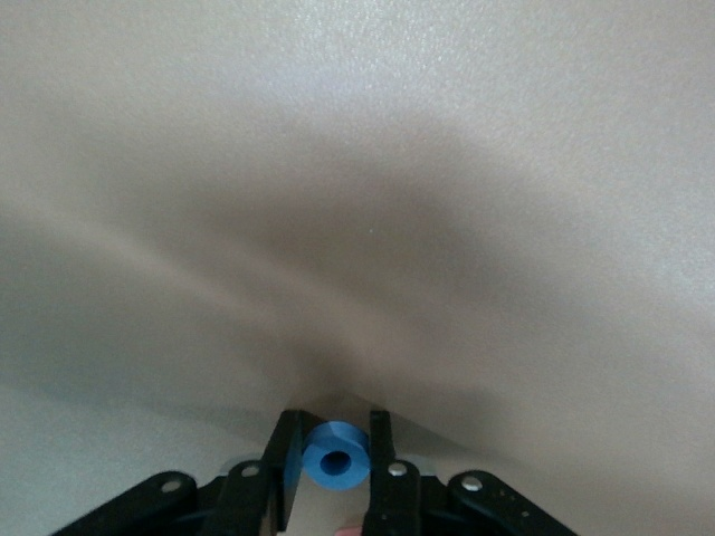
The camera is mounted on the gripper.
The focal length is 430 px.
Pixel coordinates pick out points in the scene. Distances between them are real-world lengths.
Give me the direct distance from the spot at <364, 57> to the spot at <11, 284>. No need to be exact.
13 cm
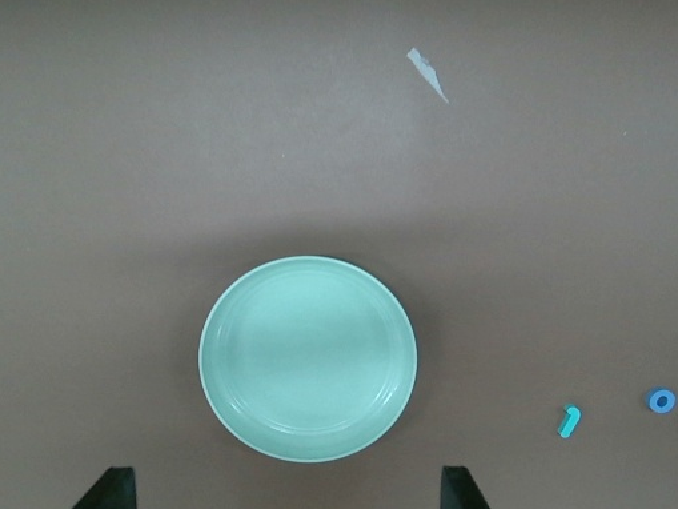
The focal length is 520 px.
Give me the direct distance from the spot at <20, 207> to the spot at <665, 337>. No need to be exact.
62 cm
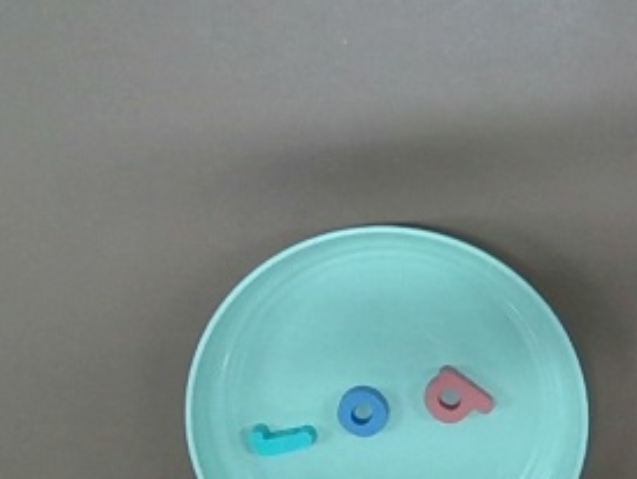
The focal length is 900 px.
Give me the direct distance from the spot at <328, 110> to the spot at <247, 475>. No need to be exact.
19 cm
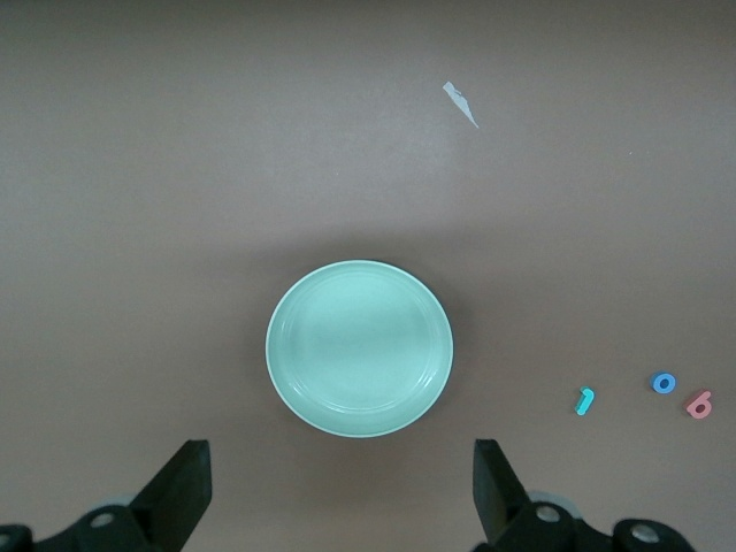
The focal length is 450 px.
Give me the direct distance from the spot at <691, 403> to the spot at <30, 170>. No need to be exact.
77 cm
